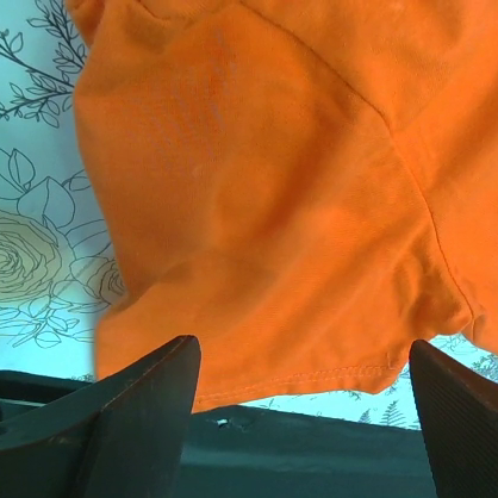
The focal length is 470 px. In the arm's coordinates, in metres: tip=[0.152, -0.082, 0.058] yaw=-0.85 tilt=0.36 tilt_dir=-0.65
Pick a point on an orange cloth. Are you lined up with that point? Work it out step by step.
Orange cloth: pixel (335, 181)
Going straight down, the gripper lands at: (267, 271)
Error right in the image ≈ 0.024 m
Error up in the image ≈ 0.035 m
Image right, in the arm's axes = (cos(yaw), sin(yaw)) = (cos(-0.85), sin(-0.85)) = (0.660, -0.751)
Image up, in the arm's axes = (-sin(yaw), cos(yaw)) = (0.751, 0.660)
Move = error right · image right + error up · image up = 0.024 · (0.660, -0.751) + 0.035 · (0.751, 0.660) = (0.042, 0.005) m
New position = tip + move = (0.152, -0.082) + (0.042, 0.005) = (0.194, -0.077) m
Distance to move = √(0.042² + 0.005²) = 0.042 m
Lined up (within 0.02 m)? 0.042 ≥ 0.02, so no
